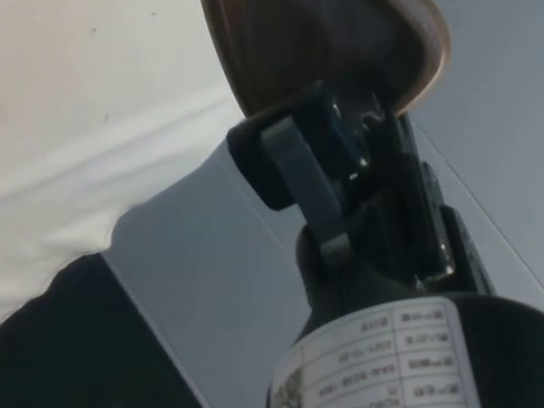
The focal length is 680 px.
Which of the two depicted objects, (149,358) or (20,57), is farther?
(149,358)

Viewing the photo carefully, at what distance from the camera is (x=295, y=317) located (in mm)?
1520

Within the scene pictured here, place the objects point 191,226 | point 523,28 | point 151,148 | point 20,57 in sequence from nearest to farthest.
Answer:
point 20,57 < point 151,148 < point 523,28 < point 191,226

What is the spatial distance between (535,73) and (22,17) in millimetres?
1064

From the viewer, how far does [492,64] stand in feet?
4.165

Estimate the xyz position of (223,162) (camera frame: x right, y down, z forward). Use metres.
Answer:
(-0.110, -0.095, 1.535)

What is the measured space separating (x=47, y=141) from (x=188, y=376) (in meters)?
1.221

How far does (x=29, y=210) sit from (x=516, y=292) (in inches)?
38.57

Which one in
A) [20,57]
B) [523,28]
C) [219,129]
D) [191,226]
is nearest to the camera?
[20,57]

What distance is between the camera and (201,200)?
1.579 metres

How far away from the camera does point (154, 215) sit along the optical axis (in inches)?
65.13

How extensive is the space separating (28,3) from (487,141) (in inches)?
41.76

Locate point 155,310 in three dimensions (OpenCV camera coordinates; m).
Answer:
(-0.291, 0.266, 1.706)

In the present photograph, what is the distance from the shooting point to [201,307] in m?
1.638

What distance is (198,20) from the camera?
545 millimetres

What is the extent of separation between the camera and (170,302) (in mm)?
1679

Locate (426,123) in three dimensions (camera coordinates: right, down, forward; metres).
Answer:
(0.305, -0.160, 1.334)

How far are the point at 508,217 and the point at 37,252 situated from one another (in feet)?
2.896

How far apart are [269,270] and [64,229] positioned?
766 millimetres

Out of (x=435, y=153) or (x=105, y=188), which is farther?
(x=435, y=153)

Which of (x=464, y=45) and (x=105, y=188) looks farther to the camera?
(x=464, y=45)

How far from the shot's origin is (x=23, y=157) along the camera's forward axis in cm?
56.7

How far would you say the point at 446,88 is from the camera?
51.51 inches
